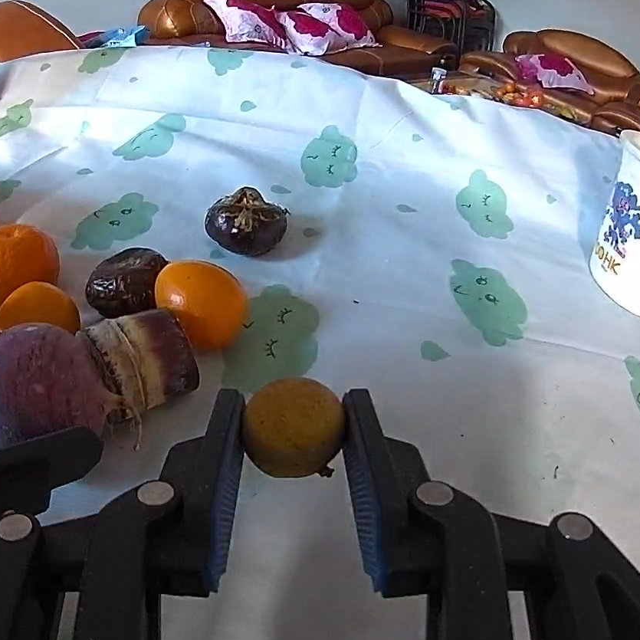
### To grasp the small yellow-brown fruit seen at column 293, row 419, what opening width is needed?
~2.3 cm

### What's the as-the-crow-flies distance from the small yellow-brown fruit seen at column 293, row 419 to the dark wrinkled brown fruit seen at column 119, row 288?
~11.9 cm

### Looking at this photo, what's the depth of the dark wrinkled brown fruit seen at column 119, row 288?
~19.2 cm

